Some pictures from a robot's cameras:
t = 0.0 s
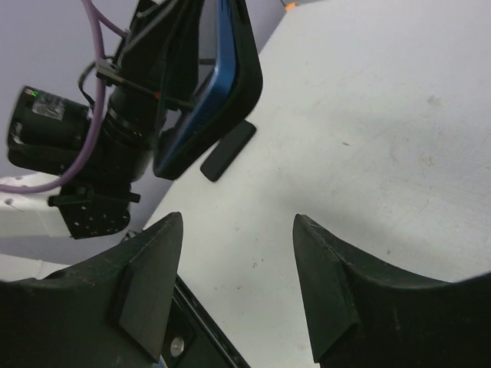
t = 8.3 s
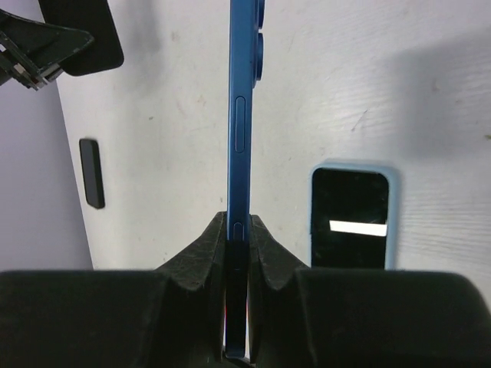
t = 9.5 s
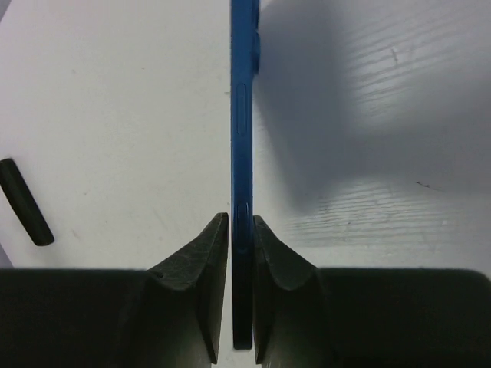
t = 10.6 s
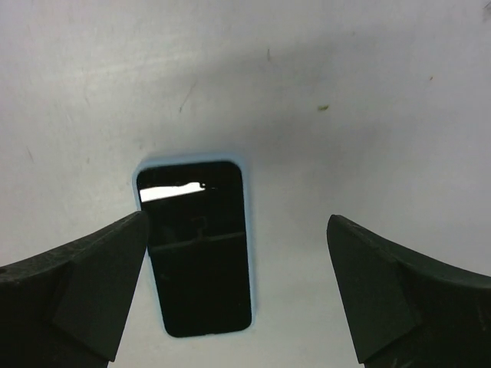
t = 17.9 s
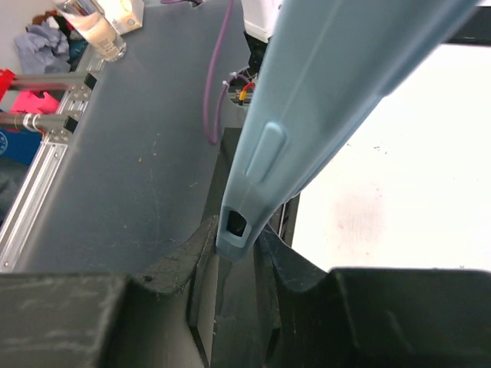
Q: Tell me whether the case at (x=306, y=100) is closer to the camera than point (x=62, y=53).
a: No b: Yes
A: b: Yes
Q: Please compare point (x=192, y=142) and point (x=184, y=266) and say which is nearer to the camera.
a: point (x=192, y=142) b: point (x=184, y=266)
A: b: point (x=184, y=266)
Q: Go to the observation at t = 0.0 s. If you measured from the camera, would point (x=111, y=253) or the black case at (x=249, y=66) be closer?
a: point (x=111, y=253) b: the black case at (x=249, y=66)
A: a: point (x=111, y=253)
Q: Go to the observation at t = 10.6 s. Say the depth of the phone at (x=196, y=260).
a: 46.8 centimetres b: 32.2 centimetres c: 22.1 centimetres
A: c: 22.1 centimetres
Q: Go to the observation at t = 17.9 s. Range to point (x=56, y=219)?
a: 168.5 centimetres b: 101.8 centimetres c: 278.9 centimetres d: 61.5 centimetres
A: d: 61.5 centimetres
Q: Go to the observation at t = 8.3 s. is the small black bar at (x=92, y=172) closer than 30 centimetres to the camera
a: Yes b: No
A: b: No
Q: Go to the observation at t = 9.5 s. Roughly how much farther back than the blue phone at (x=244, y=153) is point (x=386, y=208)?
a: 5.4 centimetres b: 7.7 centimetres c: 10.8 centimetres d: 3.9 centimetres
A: a: 5.4 centimetres
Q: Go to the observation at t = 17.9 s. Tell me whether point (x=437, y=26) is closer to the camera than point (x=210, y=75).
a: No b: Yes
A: b: Yes
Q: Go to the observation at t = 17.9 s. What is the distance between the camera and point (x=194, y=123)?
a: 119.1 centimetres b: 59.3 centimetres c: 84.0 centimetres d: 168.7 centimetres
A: b: 59.3 centimetres
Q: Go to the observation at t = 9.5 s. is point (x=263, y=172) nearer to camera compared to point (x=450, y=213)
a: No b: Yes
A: a: No
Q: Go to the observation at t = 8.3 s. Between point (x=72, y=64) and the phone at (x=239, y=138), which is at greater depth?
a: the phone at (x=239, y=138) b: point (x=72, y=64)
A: b: point (x=72, y=64)
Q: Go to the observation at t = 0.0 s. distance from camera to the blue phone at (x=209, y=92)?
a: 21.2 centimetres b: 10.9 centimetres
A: b: 10.9 centimetres
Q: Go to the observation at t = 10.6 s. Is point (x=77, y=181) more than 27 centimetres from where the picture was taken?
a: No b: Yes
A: a: No
